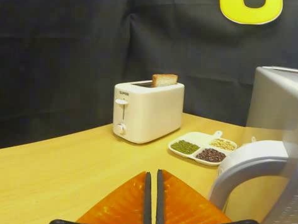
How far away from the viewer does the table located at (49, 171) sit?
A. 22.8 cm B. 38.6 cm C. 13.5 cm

B. 38.6 cm

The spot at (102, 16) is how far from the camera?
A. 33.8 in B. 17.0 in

A. 33.8 in

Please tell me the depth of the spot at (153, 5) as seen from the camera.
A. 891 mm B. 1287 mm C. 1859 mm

A. 891 mm

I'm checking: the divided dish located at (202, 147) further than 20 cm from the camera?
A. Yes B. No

A. Yes

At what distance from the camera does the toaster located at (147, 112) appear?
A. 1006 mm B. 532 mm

B. 532 mm

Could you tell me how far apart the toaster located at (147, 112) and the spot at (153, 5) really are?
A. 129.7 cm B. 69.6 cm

B. 69.6 cm

